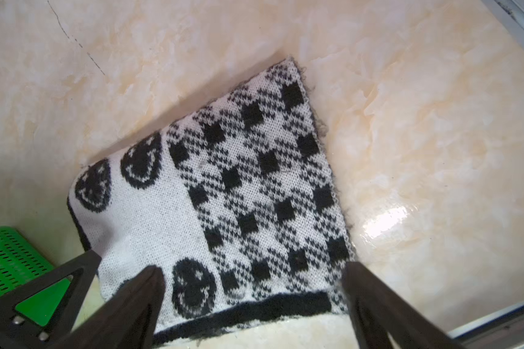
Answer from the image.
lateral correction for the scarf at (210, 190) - left
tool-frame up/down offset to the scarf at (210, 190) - down 26 mm
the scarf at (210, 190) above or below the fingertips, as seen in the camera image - above
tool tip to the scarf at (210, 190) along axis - 111 mm
